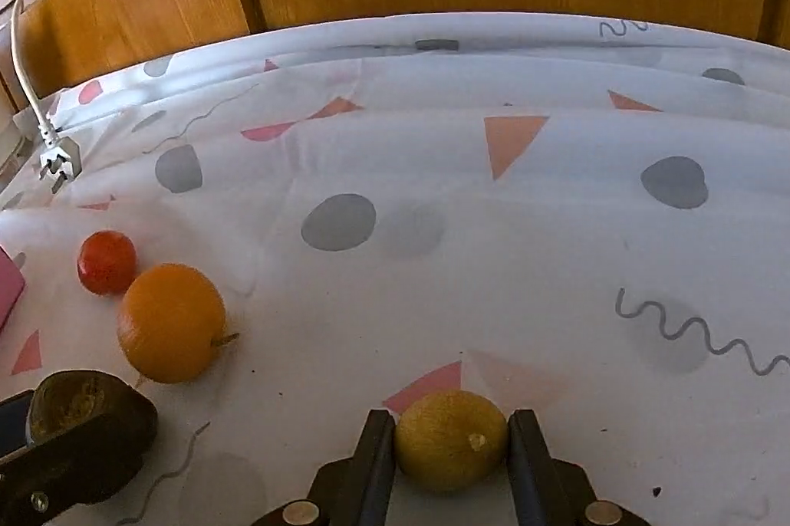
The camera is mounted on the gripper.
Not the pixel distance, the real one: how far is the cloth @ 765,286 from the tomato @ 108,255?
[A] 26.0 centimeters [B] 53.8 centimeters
A
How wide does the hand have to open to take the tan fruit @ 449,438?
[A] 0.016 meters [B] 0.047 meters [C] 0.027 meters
C
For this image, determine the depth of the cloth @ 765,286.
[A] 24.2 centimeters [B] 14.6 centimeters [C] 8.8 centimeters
B
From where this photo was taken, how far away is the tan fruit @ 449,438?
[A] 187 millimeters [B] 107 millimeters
B
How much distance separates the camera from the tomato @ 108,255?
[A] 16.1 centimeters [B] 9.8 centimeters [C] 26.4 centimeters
A
